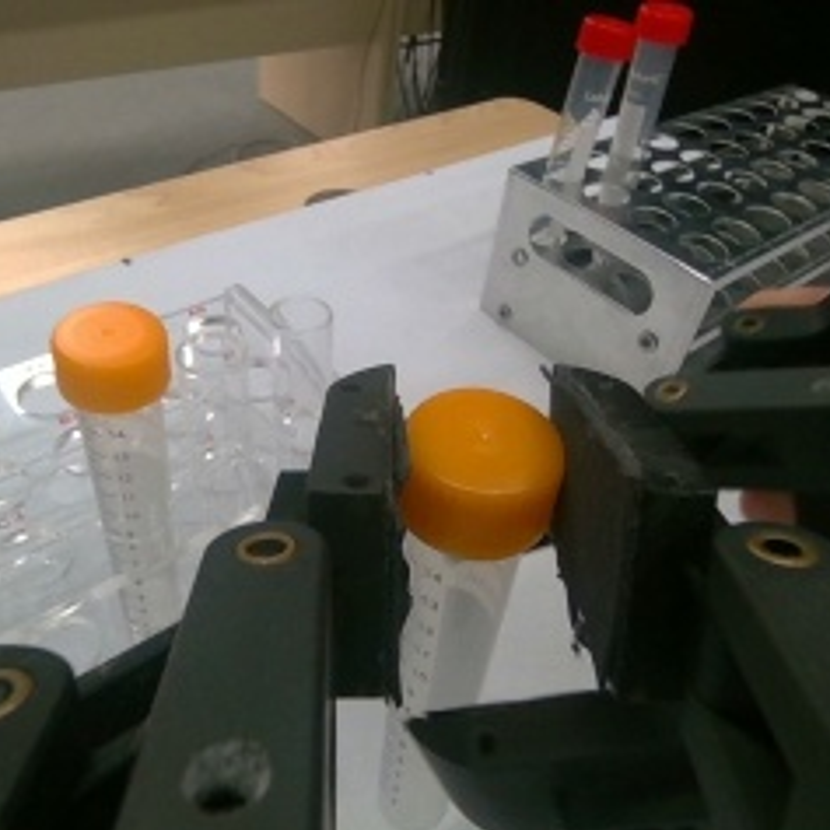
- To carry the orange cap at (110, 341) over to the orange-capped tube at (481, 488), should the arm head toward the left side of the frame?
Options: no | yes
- no
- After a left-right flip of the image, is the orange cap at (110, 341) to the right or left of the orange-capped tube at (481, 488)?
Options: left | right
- right
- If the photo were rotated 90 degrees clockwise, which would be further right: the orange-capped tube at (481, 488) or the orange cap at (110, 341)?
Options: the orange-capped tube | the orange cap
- the orange cap
